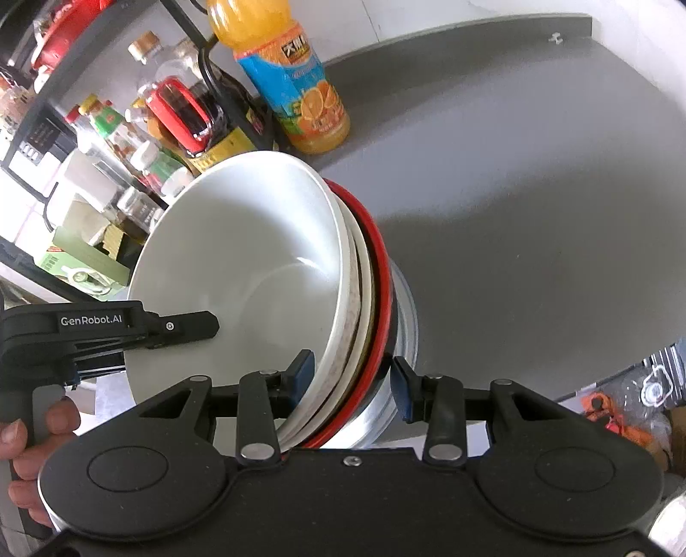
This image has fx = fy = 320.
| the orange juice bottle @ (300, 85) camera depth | 0.30 m |
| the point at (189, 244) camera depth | 0.18 m |
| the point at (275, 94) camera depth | 0.30 m |
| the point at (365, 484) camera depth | 0.05 m |
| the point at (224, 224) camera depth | 0.18 m |
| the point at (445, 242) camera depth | 0.28 m |
